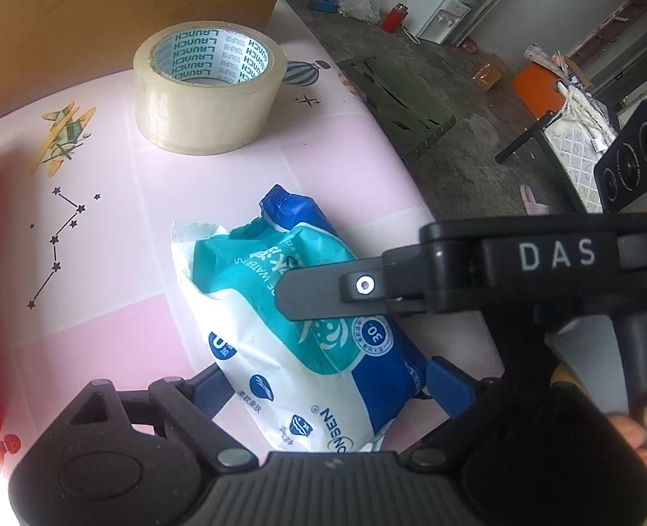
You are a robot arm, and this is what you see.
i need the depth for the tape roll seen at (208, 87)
145mm
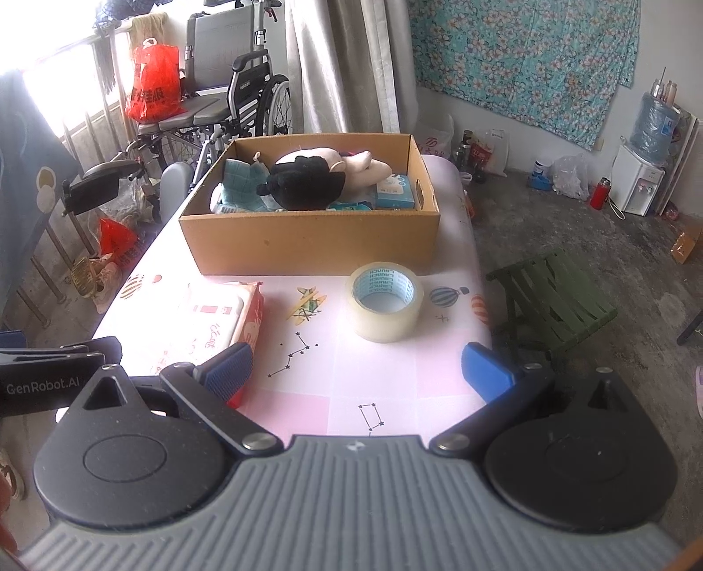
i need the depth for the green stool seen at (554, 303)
707mm
